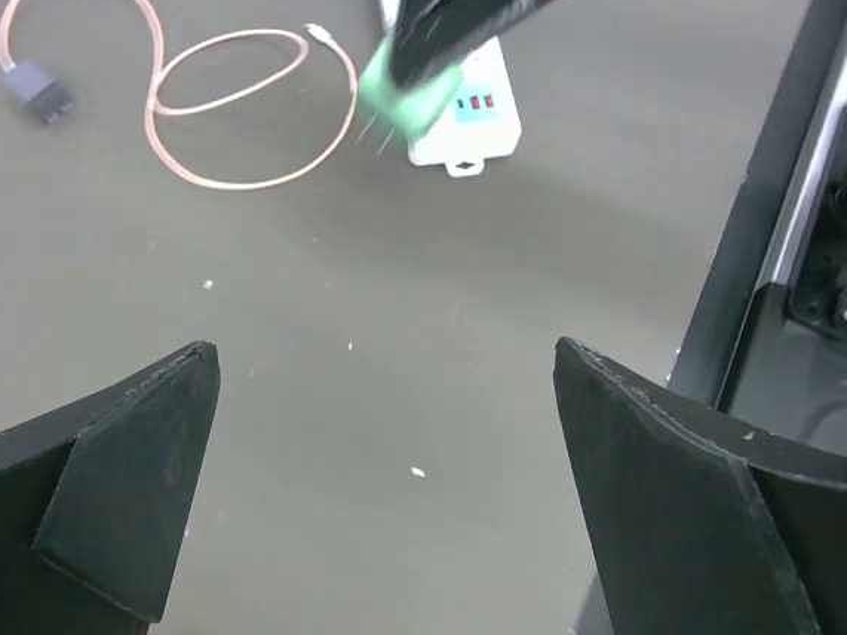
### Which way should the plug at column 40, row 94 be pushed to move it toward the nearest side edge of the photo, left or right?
left

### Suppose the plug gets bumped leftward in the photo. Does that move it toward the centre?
no

